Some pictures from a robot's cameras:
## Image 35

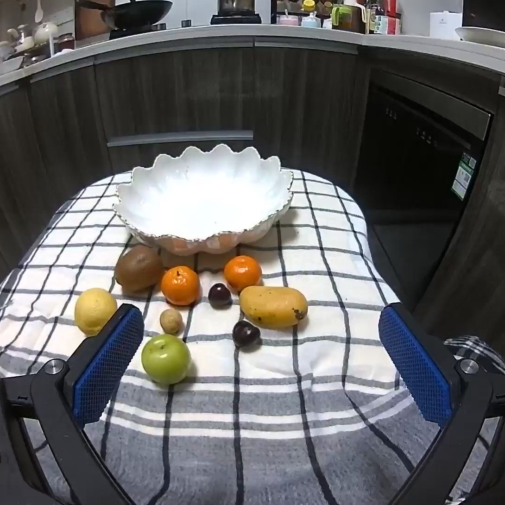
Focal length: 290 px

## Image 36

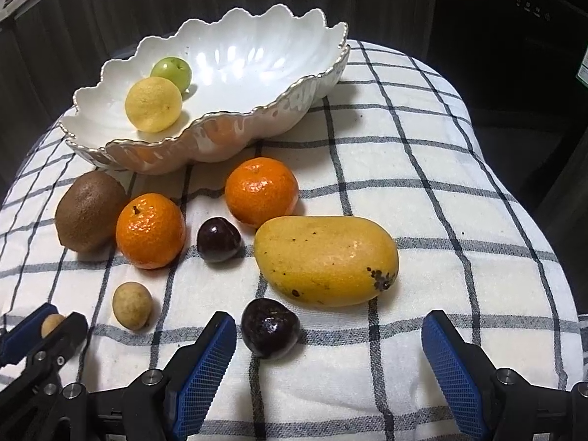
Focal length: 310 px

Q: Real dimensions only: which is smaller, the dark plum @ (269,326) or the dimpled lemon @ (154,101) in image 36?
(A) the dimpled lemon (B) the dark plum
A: (B) the dark plum
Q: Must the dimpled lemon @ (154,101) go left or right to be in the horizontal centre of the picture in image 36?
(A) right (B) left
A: (A) right
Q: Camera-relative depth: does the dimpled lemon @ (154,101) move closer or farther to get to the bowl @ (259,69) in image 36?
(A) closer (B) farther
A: (B) farther
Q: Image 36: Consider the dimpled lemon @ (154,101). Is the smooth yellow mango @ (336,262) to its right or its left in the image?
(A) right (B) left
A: (A) right
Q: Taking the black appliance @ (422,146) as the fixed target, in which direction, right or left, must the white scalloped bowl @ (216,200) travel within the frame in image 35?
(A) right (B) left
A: (A) right
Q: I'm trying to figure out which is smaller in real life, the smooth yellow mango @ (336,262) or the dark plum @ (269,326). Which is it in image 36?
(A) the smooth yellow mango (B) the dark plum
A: (B) the dark plum
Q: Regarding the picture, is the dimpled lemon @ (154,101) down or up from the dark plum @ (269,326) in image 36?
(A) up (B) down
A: (A) up
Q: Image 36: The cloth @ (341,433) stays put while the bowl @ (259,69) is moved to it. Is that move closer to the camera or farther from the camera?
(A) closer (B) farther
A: (A) closer
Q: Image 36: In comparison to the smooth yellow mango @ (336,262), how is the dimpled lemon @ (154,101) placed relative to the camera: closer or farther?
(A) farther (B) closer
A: (A) farther
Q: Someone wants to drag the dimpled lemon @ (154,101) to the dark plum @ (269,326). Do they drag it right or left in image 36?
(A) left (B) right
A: (B) right
